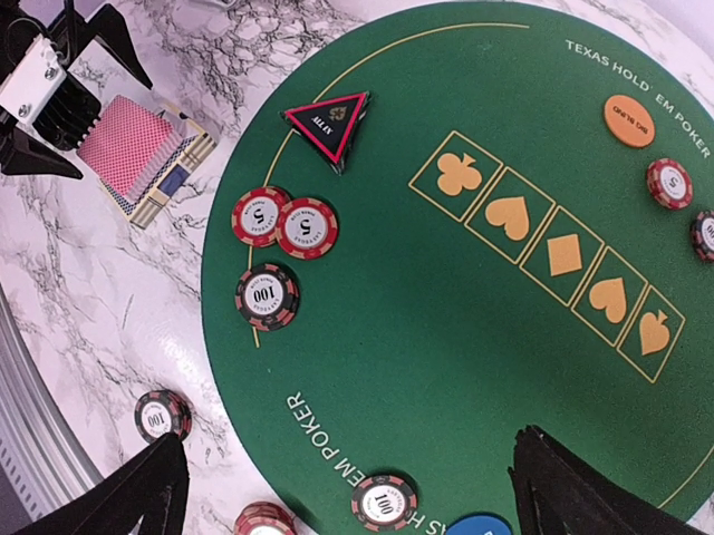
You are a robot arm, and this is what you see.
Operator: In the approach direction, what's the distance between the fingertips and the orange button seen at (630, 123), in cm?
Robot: 20.0 cm
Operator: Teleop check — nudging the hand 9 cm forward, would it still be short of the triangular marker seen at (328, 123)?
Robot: Yes
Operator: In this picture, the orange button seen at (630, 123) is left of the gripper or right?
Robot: Right
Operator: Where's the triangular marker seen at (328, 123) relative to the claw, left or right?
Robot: Left
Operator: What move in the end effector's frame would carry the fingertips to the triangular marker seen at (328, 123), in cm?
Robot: Left: 1.4 cm, up: 6.4 cm and forward: 21.3 cm
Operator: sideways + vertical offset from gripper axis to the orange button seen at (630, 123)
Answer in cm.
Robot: Right: 22.7 cm and up: 8.6 cm
